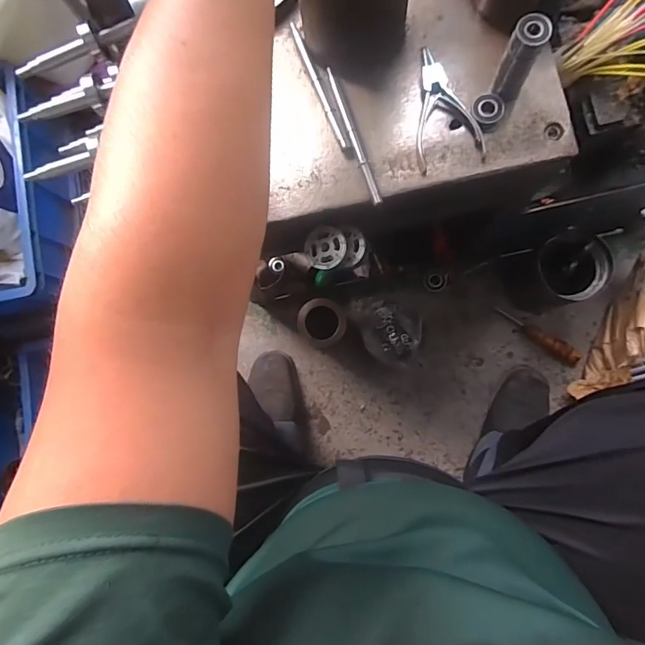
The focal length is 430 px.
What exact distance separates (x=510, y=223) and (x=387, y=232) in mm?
233

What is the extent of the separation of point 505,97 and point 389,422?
610mm

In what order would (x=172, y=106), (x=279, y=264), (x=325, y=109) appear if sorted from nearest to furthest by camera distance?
(x=172, y=106)
(x=325, y=109)
(x=279, y=264)

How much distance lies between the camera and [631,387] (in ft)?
1.527

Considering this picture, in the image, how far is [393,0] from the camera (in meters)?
0.430

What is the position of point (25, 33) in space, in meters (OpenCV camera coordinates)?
(-0.467, -0.455, 0.680)

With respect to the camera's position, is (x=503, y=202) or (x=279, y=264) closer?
(x=503, y=202)

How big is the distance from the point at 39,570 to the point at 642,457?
1.689 ft

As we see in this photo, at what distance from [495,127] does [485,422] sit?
0.560 meters

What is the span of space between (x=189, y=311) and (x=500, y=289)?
2.607ft

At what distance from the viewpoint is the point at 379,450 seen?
0.871 meters

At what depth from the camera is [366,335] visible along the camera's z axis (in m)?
0.828

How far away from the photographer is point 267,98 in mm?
261

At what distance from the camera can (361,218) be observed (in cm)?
86.6

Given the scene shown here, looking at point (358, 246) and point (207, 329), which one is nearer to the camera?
point (207, 329)

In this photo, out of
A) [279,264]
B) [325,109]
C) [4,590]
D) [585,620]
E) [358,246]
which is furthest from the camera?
[279,264]

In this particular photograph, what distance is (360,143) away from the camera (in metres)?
0.475

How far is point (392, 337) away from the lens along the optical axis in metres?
0.870

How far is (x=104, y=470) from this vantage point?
0.175 m

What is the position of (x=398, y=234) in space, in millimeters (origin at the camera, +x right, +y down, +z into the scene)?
(152, -178, 868)

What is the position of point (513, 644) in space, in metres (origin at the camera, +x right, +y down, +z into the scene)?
(0.123, 0.208, 0.279)

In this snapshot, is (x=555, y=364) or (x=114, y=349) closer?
(x=114, y=349)

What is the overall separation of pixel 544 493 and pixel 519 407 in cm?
32.0
